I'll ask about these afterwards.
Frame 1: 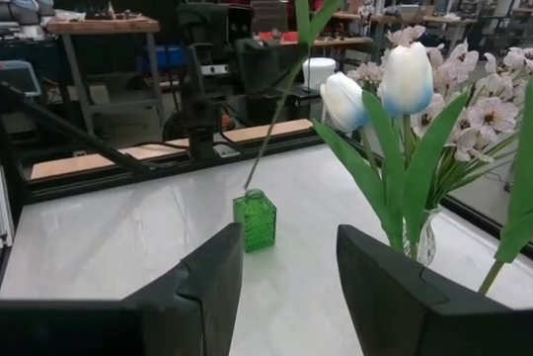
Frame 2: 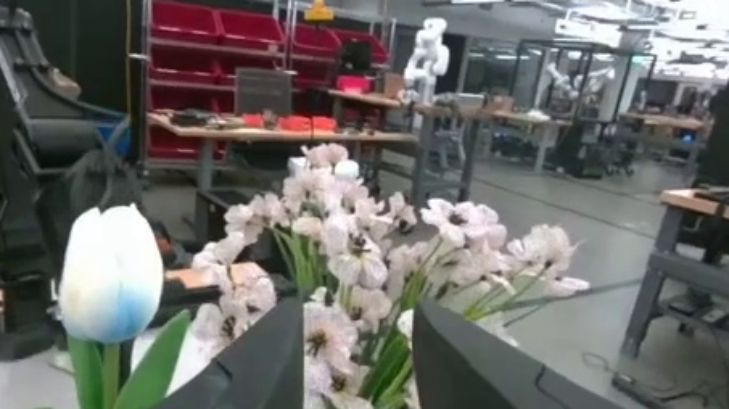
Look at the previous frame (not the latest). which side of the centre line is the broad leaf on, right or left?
Right.
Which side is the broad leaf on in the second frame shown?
Left.
